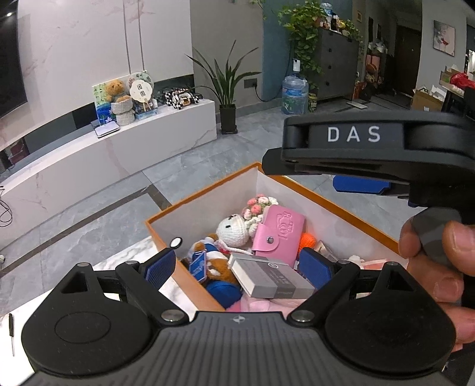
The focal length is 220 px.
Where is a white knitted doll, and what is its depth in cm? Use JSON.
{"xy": [232, 230], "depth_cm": 34.6}
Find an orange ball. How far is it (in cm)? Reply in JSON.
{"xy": [307, 240], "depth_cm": 34.1}
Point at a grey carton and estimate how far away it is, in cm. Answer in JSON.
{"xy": [270, 278], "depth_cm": 22.9}
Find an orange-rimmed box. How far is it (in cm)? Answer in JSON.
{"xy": [333, 207], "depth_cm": 30.2}
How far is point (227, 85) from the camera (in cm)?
153.4
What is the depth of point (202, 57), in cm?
146.8
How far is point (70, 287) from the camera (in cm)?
6.8
